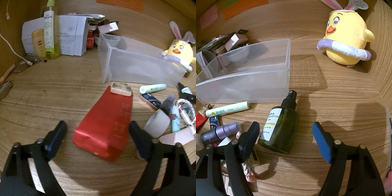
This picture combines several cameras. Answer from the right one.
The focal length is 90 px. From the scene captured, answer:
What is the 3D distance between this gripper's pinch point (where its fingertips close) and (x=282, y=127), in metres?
0.032

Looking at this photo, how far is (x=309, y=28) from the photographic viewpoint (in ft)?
0.891

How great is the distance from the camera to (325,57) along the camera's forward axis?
0.281 metres

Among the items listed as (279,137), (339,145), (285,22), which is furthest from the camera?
(285,22)

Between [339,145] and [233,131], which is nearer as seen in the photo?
[339,145]

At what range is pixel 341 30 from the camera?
0.516ft

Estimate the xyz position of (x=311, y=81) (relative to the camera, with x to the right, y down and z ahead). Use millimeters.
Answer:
(39, -37, 202)

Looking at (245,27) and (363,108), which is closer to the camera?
(363,108)

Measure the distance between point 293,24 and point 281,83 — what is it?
280 millimetres

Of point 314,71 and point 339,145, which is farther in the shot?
point 314,71

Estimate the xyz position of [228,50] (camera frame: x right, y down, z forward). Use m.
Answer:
(-0.245, -0.185, 0.258)

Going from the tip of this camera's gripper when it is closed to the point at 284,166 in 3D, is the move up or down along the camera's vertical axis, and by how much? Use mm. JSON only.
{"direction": "down", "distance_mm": 51}

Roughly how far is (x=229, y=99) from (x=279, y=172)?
0.169 meters

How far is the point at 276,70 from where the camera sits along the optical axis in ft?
0.369

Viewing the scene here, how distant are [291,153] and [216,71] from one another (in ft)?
1.055

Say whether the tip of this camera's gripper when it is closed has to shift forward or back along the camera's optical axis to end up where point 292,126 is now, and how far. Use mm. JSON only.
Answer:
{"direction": "back", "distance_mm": 23}

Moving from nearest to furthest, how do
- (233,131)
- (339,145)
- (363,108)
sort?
(339,145)
(233,131)
(363,108)

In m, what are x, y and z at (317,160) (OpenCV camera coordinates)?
(0.033, 0.083, 0.102)

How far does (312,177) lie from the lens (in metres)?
0.085

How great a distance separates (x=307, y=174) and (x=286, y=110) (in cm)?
9.0

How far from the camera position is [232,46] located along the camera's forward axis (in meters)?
0.250

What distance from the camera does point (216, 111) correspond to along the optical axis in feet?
0.446

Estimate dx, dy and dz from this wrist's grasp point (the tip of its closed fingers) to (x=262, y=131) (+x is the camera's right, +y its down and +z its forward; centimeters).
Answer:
(-2.5, 0.0, -2.9)

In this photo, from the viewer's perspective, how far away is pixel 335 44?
6.66 inches

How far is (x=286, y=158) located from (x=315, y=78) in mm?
173

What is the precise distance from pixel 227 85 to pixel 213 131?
8.4cm

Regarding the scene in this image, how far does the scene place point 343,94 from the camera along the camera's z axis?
0.173m
